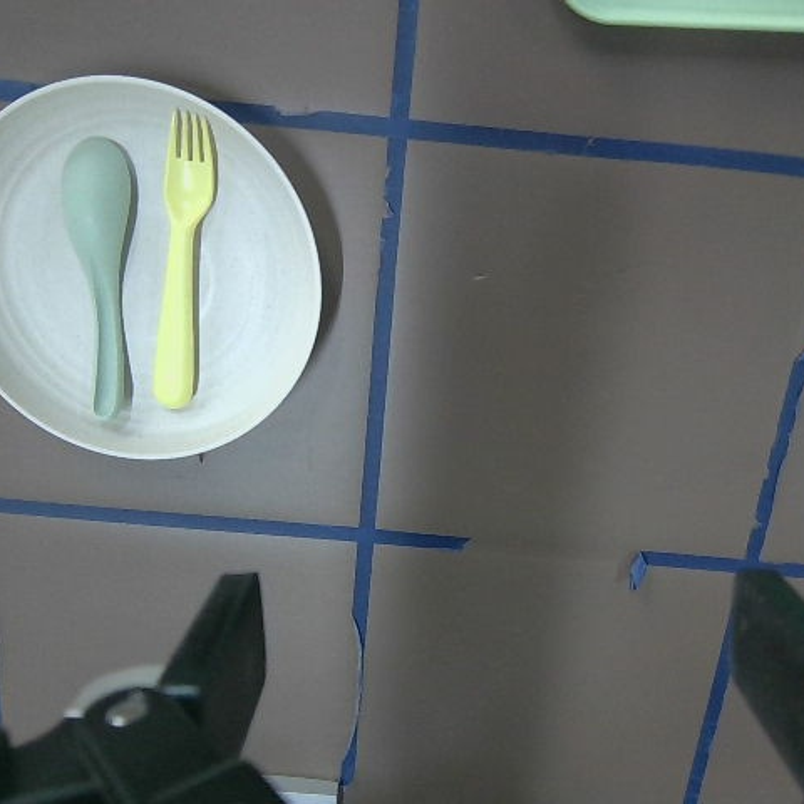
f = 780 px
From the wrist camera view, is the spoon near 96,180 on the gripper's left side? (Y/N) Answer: Y
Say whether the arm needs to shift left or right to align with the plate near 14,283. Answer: Left, no doubt.
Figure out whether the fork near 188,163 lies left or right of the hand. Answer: It's left for the fork near 188,163.
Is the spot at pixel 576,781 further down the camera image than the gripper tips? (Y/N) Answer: Y.
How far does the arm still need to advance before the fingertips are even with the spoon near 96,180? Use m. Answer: Still 0.276 meters.
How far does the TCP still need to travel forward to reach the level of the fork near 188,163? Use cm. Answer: It's 26.8 centimeters.
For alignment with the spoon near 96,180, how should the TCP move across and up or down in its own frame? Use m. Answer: Move 0.199 meters left and 0.099 meters up.
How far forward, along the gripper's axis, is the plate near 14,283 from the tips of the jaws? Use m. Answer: Around 0.286 meters forward.
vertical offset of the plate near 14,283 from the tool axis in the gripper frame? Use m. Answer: It's 0.044 meters up in the gripper's frame.
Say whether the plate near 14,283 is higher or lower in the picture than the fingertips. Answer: The plate near 14,283 is higher in the picture.
